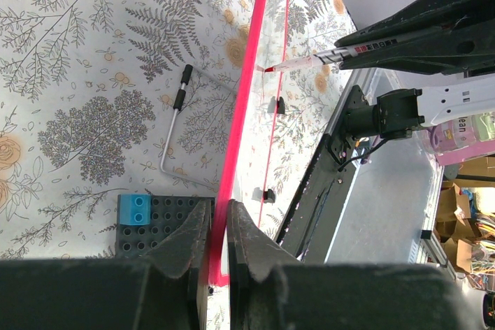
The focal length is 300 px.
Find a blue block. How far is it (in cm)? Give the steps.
Position in the image: (133, 203)
Edges: (118, 210), (150, 210)
Span in pixels = 150 - 118 = 32 px
Actual span ~ 3.4 cm
Depth = focal length * actual span / span in pixels = 300 * 3.4 / 32 = 31.9 cm
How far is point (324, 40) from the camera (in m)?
0.621
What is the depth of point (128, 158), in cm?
34.2
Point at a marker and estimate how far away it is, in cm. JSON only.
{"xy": [331, 56], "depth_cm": 22.1}
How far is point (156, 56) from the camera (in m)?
0.373
